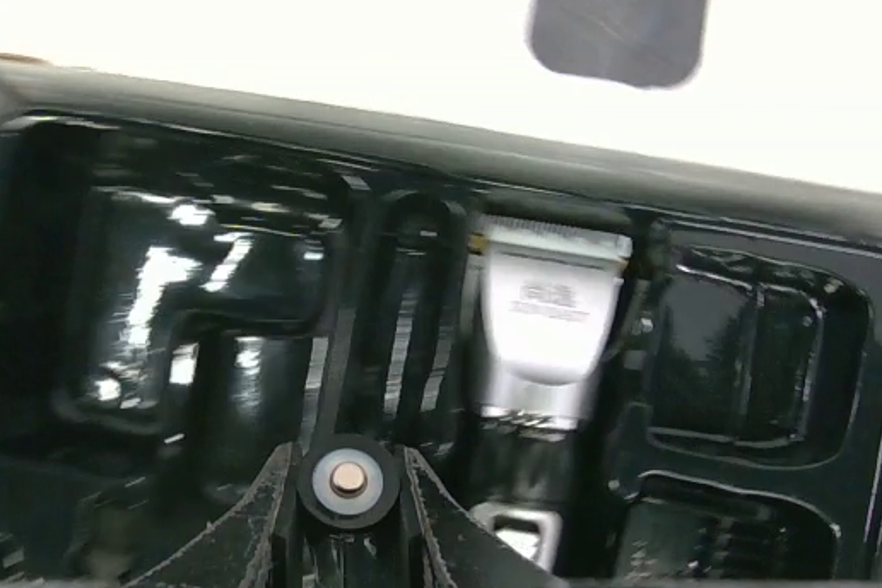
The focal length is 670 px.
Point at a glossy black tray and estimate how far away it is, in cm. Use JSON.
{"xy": [742, 436], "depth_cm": 18.4}
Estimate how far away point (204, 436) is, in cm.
21.6
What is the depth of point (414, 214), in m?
0.180
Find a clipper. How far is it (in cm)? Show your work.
Pixel: (552, 277)
Opposite edges: (517, 522), (557, 226)
Size in the image = sqrt((557 - 517)^2 + (522 - 226)^2) = 299 px
Actual size: about 8.4 cm
Depth = focal length * actual size / size in the image = 670 * 8.4 / 299 = 18.8 cm
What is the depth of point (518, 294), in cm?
18.6
